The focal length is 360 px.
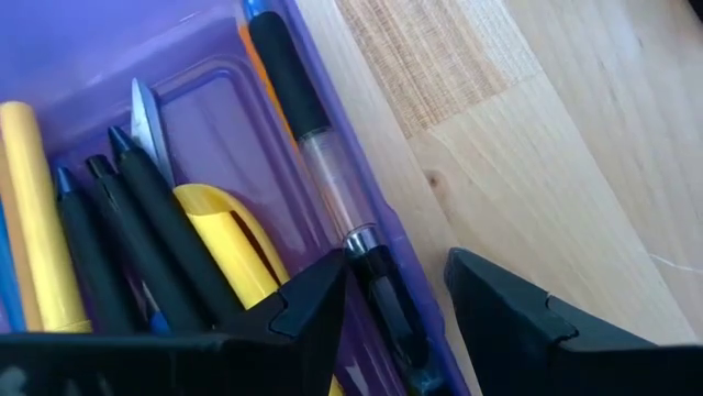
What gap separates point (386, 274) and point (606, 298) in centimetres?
6.0

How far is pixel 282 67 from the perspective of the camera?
0.104 meters

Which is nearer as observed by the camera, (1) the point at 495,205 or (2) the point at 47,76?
(1) the point at 495,205

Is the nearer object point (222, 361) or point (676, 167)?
point (222, 361)

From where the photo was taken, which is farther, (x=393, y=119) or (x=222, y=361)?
(x=393, y=119)

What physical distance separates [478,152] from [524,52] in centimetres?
3.1

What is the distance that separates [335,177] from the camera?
10.2cm

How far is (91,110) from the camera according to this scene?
12.3cm

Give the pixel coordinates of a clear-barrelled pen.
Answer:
(328, 198)

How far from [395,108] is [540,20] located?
0.047m

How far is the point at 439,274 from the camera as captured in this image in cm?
10.4

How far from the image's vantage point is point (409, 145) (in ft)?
0.338

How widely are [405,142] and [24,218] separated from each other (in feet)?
0.391

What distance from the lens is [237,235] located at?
0.106 metres

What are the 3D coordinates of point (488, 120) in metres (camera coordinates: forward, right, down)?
(0.100, 0.038, -0.023)

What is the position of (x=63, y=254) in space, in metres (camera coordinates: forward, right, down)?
(0.110, -0.091, 0.017)

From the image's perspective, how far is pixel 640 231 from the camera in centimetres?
9.5

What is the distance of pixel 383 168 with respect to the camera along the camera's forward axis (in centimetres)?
10.5
